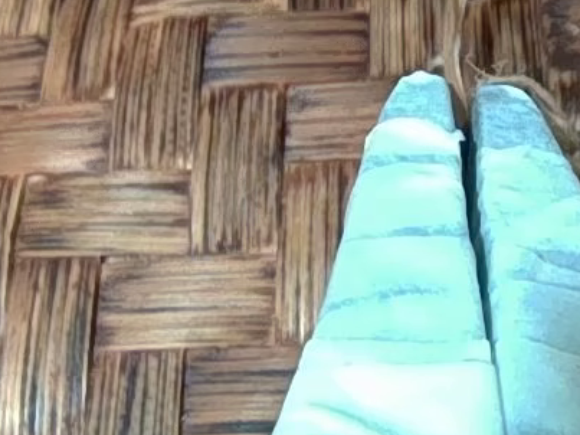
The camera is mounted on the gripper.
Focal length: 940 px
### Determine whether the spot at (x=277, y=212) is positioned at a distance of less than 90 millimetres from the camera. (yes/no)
No

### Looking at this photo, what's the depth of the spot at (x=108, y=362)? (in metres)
I'd say 0.140 metres.

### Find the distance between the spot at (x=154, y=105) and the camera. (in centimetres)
Maybe 15.4 centimetres.

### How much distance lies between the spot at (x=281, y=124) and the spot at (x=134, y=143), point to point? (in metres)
It's about 0.024 metres.

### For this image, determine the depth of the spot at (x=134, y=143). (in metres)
It's 0.152 metres away.

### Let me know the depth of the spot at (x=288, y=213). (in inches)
The camera is 5.6 inches from the spot at (x=288, y=213).

